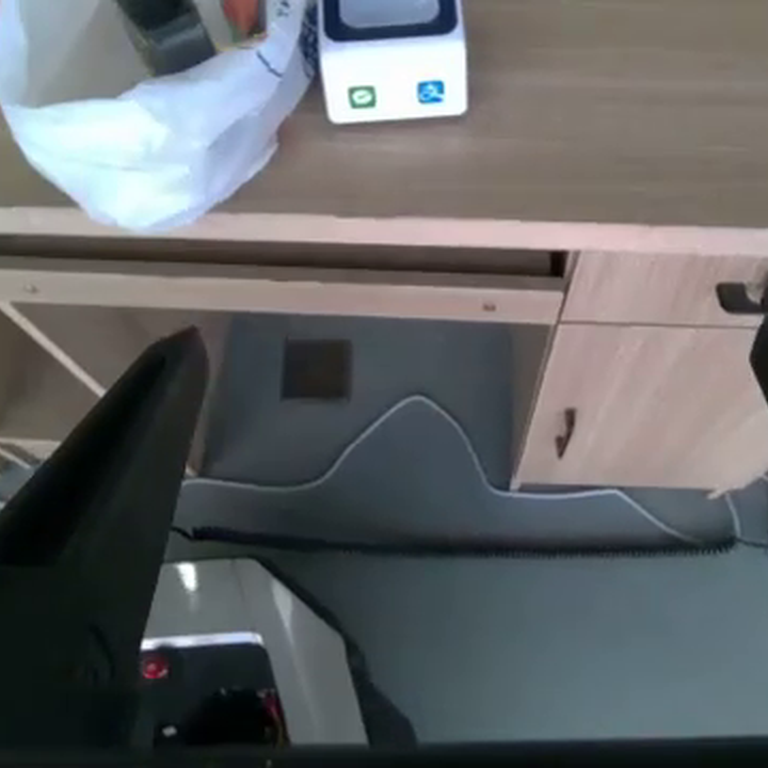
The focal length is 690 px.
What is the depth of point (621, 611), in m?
1.035
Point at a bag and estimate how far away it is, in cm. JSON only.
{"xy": [148, 141], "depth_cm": 36.6}
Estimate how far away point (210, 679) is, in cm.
79.5
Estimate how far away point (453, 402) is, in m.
1.143
